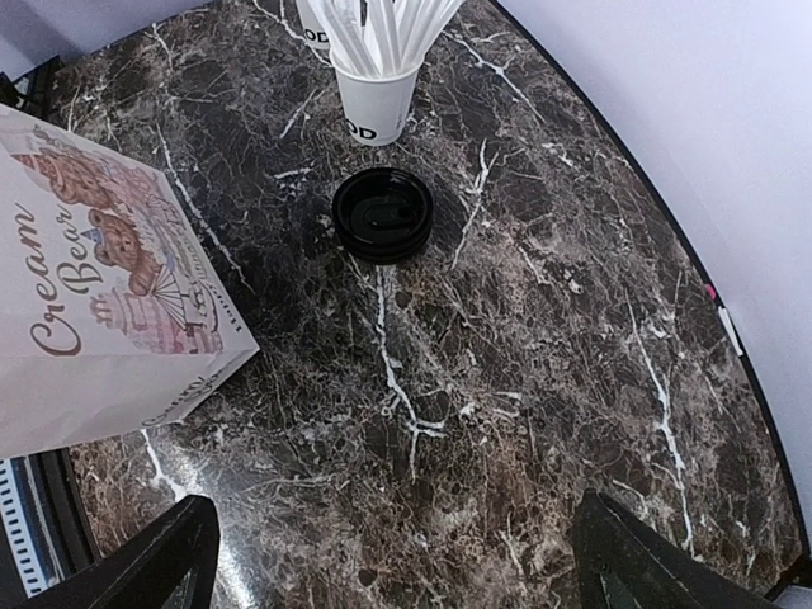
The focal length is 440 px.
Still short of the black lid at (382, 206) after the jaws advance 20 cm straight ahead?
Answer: yes
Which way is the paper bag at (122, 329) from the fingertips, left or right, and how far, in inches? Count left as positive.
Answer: +6.4
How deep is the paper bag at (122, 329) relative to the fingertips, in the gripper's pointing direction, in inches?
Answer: 5.2
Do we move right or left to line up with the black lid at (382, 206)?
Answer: left
